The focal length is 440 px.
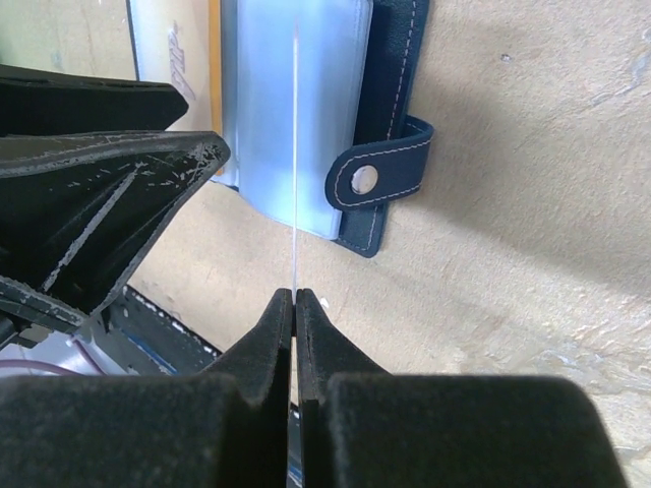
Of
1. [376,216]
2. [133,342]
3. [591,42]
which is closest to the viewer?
[591,42]

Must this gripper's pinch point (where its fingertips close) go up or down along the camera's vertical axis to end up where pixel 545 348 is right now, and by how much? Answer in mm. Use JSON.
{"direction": "down", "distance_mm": 21}

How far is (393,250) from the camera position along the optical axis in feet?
0.62

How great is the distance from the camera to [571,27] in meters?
0.12

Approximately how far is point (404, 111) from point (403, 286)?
0.247 feet

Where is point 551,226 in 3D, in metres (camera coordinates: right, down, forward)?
(0.073, -0.006, 0.147)

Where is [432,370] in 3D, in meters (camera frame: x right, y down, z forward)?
(0.049, 0.058, 0.204)

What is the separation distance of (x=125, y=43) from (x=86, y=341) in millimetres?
386

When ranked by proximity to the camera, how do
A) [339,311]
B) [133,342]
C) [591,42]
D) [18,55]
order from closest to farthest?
[591,42] < [339,311] < [18,55] < [133,342]

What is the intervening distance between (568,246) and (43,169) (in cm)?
16.0

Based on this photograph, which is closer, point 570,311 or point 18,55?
point 570,311

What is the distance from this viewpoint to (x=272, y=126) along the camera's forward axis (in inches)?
6.81

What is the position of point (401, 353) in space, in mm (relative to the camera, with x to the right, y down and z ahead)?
(36, 52, 212)

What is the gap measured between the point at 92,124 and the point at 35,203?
5.6 centimetres

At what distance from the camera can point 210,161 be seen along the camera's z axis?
0.16 metres

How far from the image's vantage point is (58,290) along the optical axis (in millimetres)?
141

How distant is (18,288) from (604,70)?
0.576ft

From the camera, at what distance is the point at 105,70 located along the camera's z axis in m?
0.27

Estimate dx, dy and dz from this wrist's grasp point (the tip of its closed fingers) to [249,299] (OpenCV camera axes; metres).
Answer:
(-0.037, 0.017, 0.123)

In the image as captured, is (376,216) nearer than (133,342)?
Yes

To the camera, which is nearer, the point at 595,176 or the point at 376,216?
the point at 595,176

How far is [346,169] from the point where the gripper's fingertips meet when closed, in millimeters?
46

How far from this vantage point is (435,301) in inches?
7.37

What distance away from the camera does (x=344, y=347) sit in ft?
0.31

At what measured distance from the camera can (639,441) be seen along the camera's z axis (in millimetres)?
159

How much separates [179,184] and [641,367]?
0.17 meters

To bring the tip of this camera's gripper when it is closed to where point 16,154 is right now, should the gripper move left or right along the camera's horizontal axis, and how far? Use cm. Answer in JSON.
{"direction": "left", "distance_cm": 7.1}
